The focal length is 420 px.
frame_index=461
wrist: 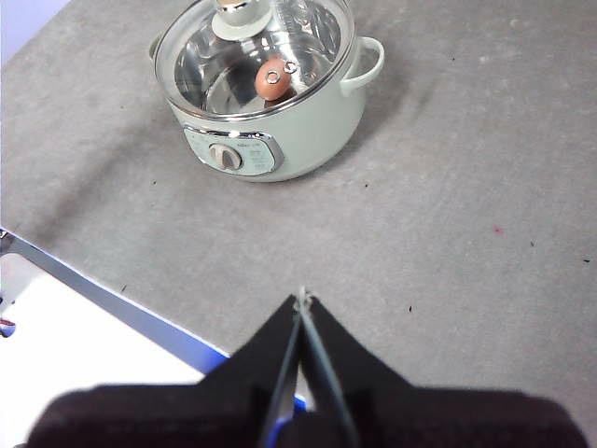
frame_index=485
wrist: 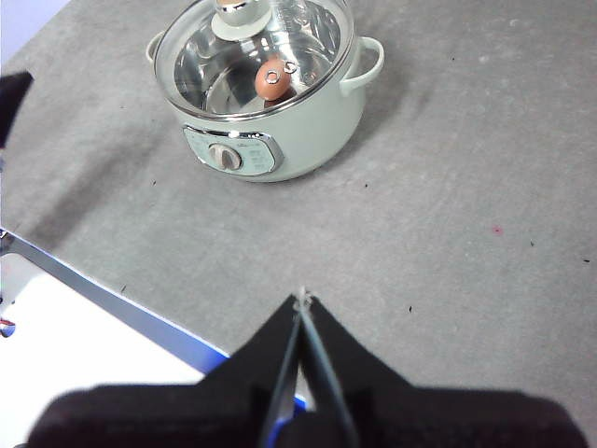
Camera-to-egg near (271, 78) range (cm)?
52.5 centimeters
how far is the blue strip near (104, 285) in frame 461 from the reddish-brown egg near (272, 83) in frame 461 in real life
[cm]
32.8 centimeters
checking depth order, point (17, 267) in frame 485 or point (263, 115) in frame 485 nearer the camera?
point (263, 115) in frame 485
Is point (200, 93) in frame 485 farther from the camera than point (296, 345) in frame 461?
yes
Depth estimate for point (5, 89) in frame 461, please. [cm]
76.4 centimeters
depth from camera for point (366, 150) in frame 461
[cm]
54.9 centimeters
